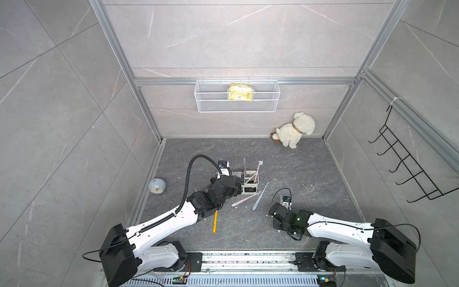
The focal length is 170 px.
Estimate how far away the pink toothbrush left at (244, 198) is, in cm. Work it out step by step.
Edges: (230, 206), (259, 191)
True size: about 17.5 cm
Size in pixels = sqrt((259 - 230)^2 + (206 - 191)^2) = 33 px
Depth = focal length * true size / size in pixels = 170 * 17.5 / 33 = 90.2 cm
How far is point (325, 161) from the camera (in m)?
1.11
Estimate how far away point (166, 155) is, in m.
1.14
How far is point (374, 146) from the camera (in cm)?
85.8
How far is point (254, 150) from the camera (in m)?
1.16
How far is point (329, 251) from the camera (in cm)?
63.4
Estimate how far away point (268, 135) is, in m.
1.25
